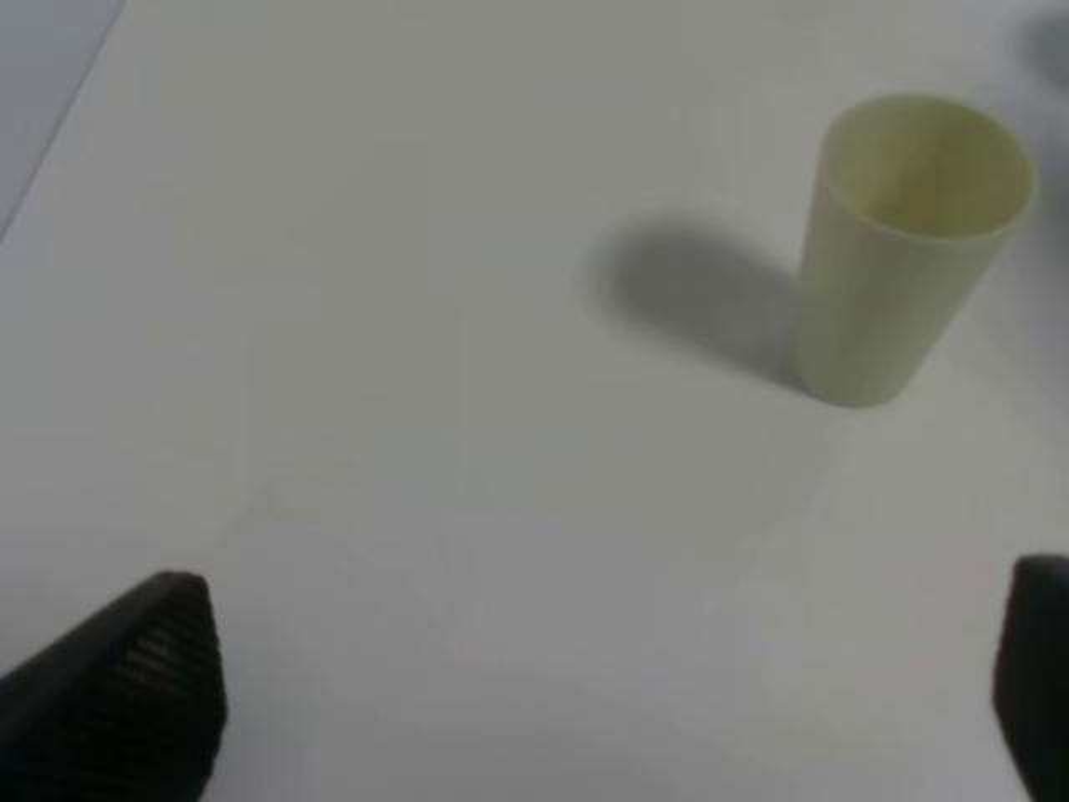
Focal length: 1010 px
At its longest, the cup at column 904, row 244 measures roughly 4.3 inches.
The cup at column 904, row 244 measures 2.3 inches across.
